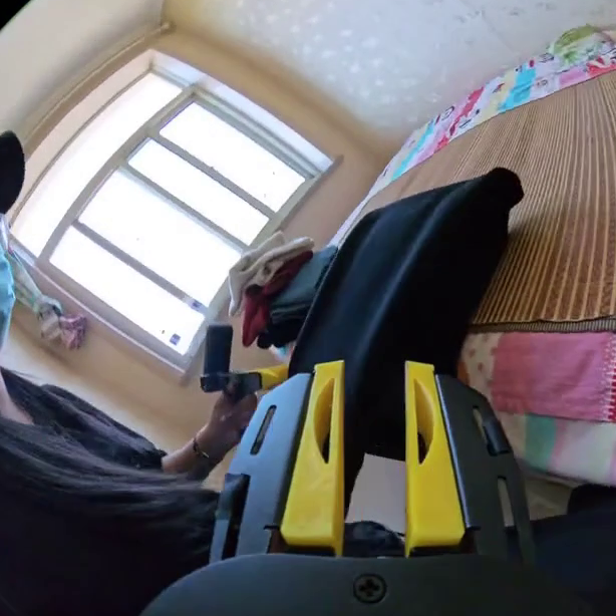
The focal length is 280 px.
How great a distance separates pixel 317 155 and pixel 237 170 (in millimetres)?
573

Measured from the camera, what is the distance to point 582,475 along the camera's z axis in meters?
0.106

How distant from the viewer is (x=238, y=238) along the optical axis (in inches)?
74.11

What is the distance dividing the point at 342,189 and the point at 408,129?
0.594m

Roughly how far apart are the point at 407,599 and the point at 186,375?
5.922 ft

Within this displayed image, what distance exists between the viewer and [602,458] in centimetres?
9.5

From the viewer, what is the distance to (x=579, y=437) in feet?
0.382

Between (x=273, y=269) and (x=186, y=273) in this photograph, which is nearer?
(x=273, y=269)

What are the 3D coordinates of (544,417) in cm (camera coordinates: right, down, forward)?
(17.2, 7.4, 14.7)

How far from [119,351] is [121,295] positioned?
367mm

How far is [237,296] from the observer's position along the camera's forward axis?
873 mm

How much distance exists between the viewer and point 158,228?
1800mm

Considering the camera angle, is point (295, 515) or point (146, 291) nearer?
point (295, 515)

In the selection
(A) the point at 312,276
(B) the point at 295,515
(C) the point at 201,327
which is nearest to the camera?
(B) the point at 295,515

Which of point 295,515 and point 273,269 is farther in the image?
point 273,269

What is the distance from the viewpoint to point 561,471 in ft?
0.402

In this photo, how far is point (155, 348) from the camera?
1.656 m

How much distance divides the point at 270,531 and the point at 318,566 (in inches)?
0.73

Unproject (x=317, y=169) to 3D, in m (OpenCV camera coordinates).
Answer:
(0.033, -1.045, 2.054)

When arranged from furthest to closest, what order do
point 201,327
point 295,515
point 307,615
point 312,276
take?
point 201,327 → point 312,276 → point 295,515 → point 307,615

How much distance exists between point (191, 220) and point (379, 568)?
209.1 cm

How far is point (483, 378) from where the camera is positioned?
8.35 inches

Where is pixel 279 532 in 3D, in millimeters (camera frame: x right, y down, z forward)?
(-10, 53, 54)
